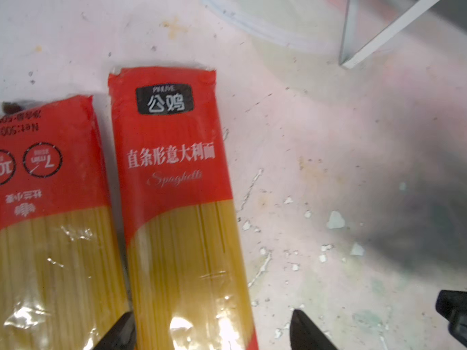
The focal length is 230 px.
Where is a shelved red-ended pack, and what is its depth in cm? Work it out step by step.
Pixel: (196, 334)
Edges: (124, 228), (234, 216)
Size in pixels = sqrt((234 - 124)**2 + (228 - 216)**2) = 111 px
Real size ~ 7.7 cm
Depth = focal length * real size / size in pixels = 230 * 7.7 / 111 = 16.0 cm
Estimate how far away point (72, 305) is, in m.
0.139
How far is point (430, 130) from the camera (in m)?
0.281
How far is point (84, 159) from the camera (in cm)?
15.2
